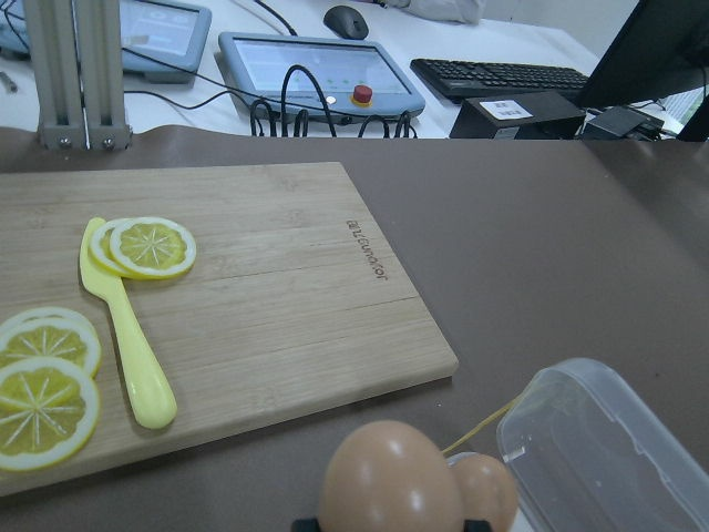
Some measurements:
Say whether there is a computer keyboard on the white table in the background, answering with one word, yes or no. Yes
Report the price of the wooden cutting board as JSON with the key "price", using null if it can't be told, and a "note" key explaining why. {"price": null, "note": "The price can't be told from the photo."}
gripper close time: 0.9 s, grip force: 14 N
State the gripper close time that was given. 0.9 s
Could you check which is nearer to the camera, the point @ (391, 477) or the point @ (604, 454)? point @ (391, 477)
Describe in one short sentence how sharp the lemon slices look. The lemon slices look reasonably clear, with their segments visible.
